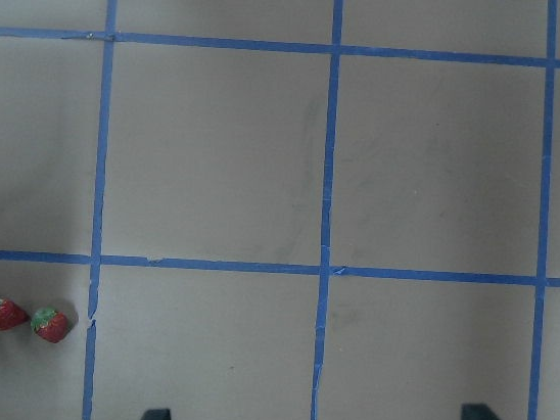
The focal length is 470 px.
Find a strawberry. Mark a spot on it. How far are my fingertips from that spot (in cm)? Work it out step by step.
Where the fingertips would meet: at (313, 417), depth: about 16.0 cm
Strawberry: at (49, 322), depth: about 47.3 cm
Forward = object depth - fingertip depth = 47.3 - 16.0 = 31.3 cm
Right of the fingertips: about -23.9 cm
Down from the fingertips: about 1.7 cm
Straight-line distance = sqrt(forward^2 + right^2 + down^2) = sqrt(31.3^2 + (-23.9)^2 + 1.7^2) = 39.4 cm
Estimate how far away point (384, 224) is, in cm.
51.1
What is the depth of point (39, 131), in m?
0.503
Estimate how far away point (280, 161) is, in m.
0.509
